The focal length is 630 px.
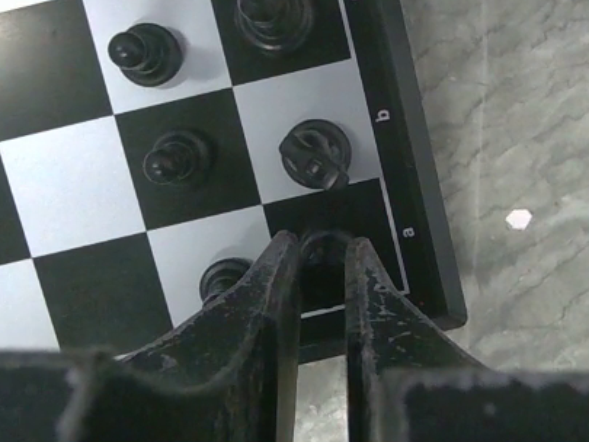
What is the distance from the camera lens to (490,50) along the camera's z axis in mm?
172

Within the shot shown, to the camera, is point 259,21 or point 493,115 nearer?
point 259,21

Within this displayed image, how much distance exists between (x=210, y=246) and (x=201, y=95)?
0.04m

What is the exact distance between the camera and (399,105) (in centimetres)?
16.0

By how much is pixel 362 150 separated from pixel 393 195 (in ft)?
0.05

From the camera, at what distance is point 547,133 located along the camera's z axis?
175 millimetres

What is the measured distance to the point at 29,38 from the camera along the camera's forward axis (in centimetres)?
16.4

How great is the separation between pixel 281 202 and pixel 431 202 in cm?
4.0

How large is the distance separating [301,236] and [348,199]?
0.62 inches

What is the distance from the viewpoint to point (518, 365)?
0.619ft

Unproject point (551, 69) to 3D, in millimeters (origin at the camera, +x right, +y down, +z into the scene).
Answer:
(74, -44, 172)

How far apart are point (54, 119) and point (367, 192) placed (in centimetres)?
8.3

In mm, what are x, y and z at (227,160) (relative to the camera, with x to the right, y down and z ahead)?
(-17, -16, 166)

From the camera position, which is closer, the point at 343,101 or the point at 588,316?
the point at 343,101

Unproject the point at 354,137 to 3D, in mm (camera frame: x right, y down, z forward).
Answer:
(16, -22, 163)

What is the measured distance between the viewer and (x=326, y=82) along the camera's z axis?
16.0 centimetres

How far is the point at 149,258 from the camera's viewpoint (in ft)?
0.56

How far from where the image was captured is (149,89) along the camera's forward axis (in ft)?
0.54

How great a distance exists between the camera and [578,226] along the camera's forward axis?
0.589ft
